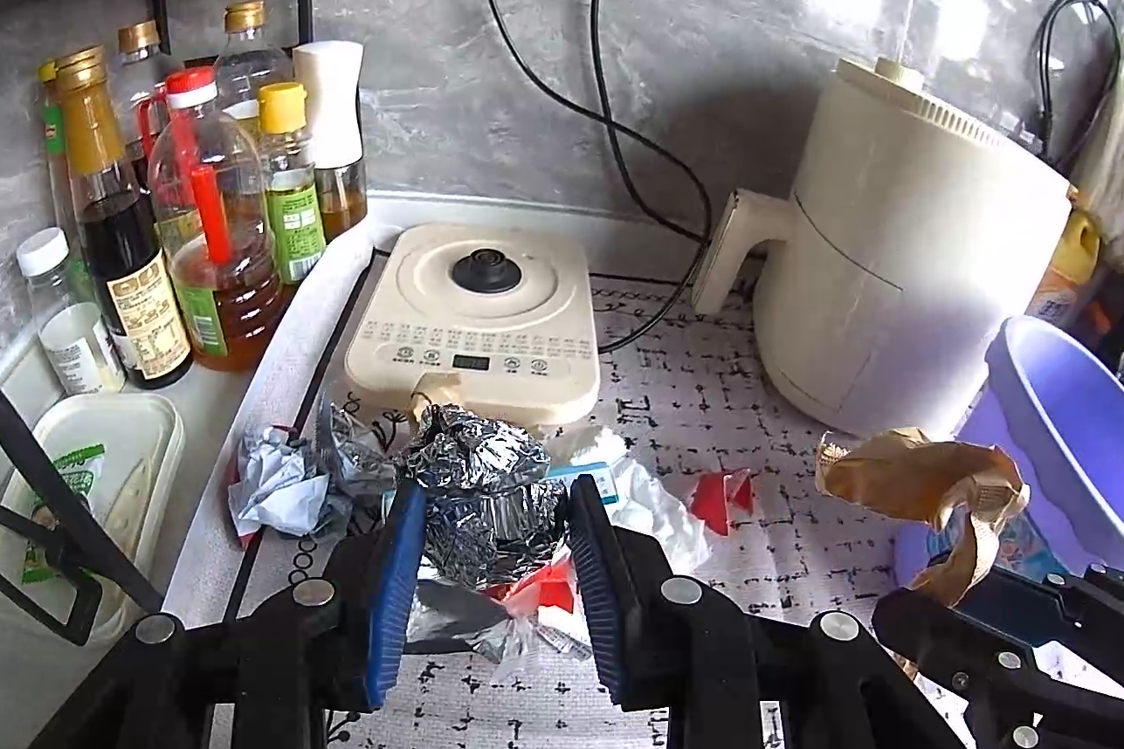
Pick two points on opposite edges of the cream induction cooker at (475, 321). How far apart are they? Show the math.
Actual size ~ 17.0 cm
Edge pixels: (366, 307), (595, 337)
Size in pixels = sqrt((595 - 366)**2 + (337 - 307)**2) = 231 px
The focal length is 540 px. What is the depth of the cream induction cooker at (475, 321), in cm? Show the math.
Distance from the camera = focal length * actual size / size in pixels = 540 * 17.0 / 231 = 39.7 cm
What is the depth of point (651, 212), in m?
0.47
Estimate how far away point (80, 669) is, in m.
0.19
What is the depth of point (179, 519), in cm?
27.5
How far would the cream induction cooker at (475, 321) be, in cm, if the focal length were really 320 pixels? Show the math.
Distance from the camera = focal length * actual size / size in pixels = 320 * 17.0 / 231 = 23.5 cm
